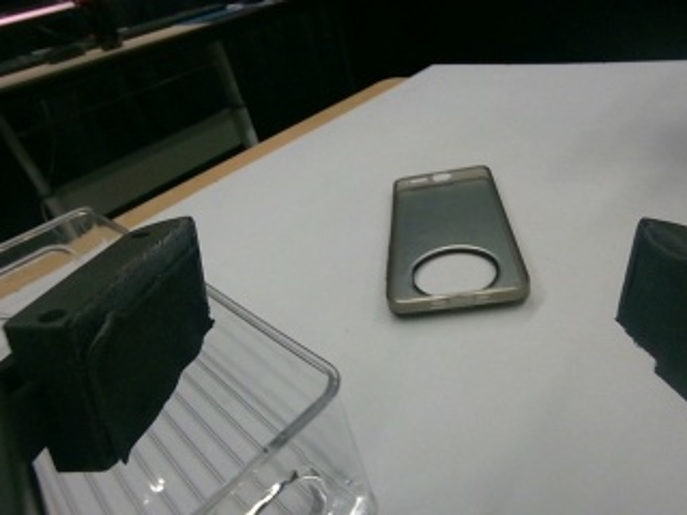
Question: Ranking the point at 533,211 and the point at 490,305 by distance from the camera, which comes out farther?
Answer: the point at 533,211

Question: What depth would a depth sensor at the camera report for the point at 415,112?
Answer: 54.7 centimeters

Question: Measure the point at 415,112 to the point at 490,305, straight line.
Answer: 35.2 centimeters

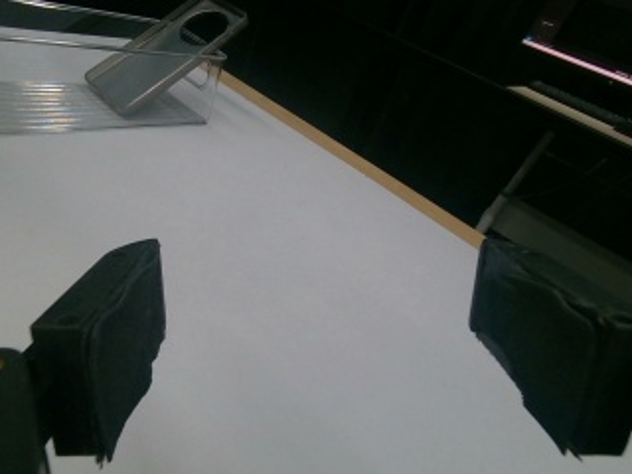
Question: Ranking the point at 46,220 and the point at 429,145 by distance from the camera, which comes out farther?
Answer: the point at 429,145

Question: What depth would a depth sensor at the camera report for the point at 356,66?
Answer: 152.5 centimeters

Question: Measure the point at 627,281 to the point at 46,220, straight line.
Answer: 179.7 centimeters

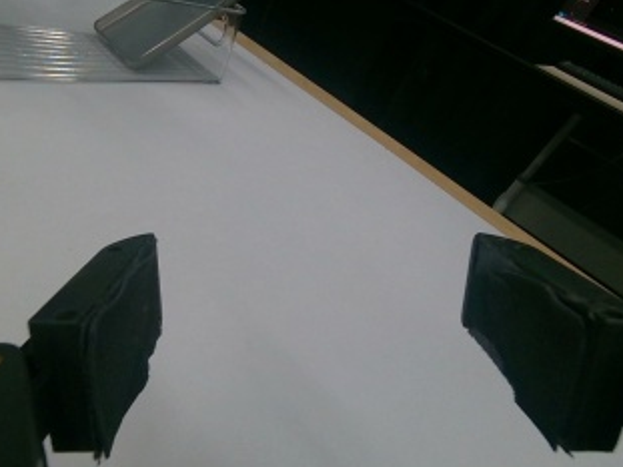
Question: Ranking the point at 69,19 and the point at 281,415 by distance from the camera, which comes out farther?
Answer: the point at 69,19

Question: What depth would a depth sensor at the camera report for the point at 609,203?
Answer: 162.4 centimeters

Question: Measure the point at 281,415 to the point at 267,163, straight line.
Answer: 21.3 centimeters

